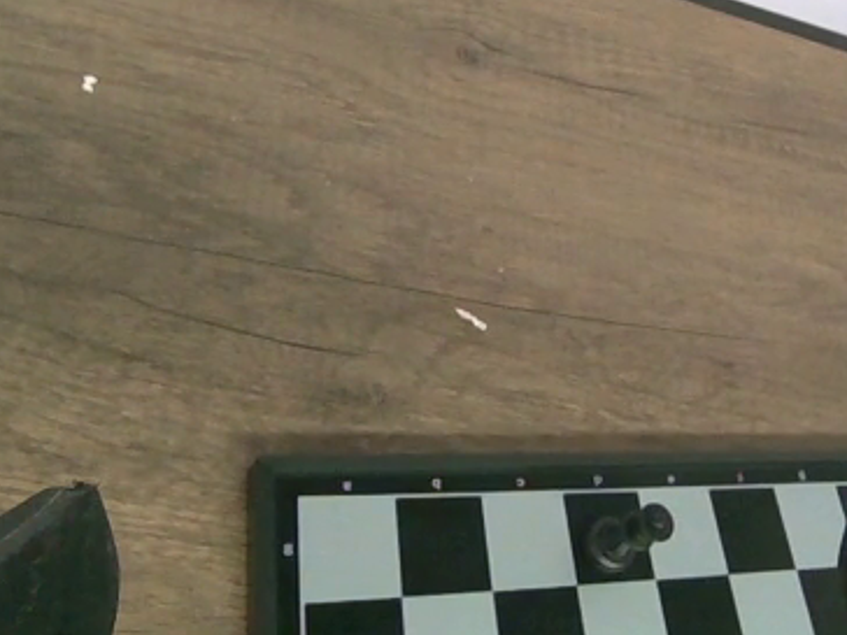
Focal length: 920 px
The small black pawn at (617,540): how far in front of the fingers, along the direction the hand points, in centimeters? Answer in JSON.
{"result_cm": 17.3}
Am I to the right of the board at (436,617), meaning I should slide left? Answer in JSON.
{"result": true}
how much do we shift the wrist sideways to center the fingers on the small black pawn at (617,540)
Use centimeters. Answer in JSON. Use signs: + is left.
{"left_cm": -5.0}
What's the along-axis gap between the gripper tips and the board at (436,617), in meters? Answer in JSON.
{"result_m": 0.137}
